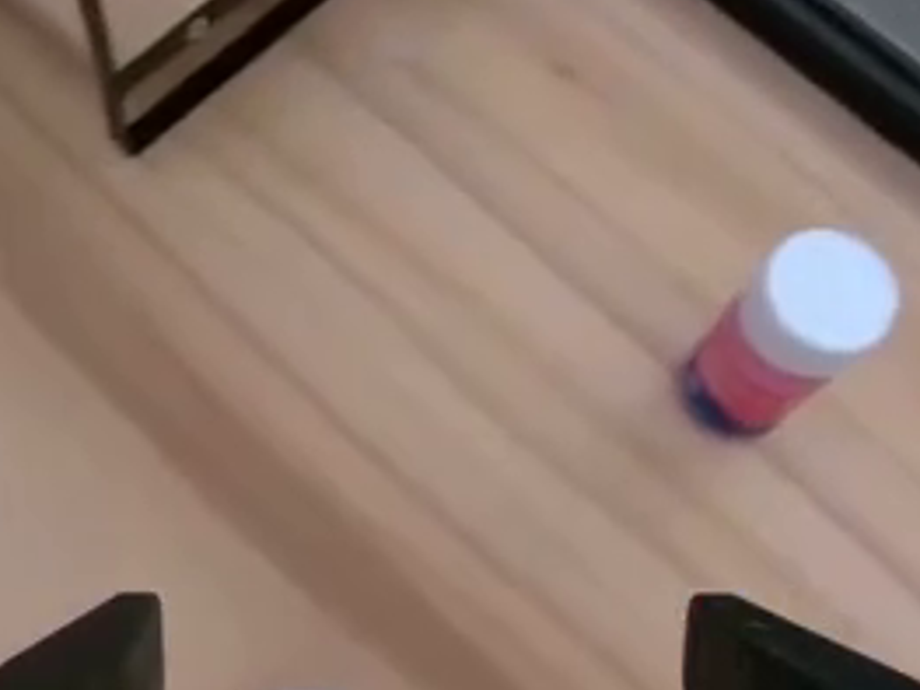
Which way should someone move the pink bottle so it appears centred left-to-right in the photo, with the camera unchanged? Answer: left
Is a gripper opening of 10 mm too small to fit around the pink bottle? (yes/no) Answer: Yes
